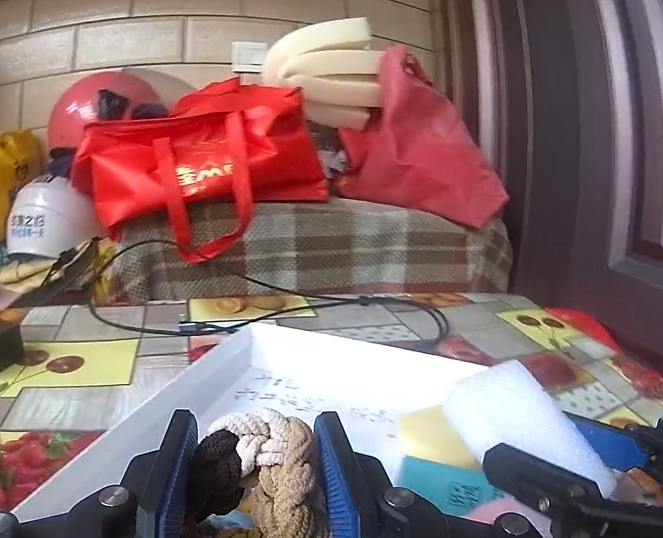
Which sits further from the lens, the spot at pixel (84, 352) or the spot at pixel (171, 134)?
spot at pixel (171, 134)

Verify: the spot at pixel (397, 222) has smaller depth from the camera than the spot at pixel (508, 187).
yes

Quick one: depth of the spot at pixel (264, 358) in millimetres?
331

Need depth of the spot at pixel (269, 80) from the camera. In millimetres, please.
688

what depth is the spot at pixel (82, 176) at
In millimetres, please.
550

